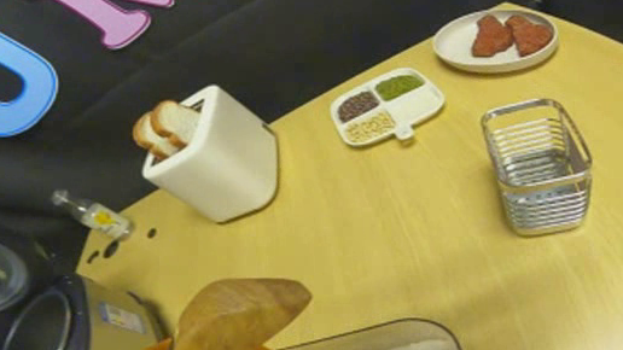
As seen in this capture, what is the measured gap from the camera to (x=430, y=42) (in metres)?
0.58

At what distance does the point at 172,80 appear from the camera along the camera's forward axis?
2.213 ft

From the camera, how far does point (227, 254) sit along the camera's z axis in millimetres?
498

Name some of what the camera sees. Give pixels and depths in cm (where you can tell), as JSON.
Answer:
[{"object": "wooden spoon", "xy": [233, 325], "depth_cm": 10.2}, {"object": "divided dish", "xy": [386, 106], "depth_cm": 51.5}, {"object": "wire chopstick holder", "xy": [537, 164]}, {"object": "wooden table", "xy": [391, 237], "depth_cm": 38.1}, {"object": "plate", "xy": [458, 46], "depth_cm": 53.1}, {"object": "white toaster", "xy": [216, 158], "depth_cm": 46.8}]

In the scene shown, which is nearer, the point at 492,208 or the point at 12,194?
the point at 492,208

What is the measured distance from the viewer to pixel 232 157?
1.592 feet

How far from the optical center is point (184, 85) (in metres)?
0.69

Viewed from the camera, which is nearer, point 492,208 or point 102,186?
point 492,208

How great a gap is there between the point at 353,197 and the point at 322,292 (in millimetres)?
140

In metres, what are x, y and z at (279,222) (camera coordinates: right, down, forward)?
(-0.043, 0.072, 0.489)

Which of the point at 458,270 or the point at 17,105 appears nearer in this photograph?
the point at 458,270

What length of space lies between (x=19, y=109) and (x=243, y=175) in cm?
56.2

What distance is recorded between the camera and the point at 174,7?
57.1 cm

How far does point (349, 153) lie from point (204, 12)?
0.40m

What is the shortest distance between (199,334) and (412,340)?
0.787 ft

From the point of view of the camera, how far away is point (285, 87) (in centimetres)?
74.8

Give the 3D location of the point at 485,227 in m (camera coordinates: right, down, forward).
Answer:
(0.179, 0.049, 0.324)

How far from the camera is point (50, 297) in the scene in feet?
1.13
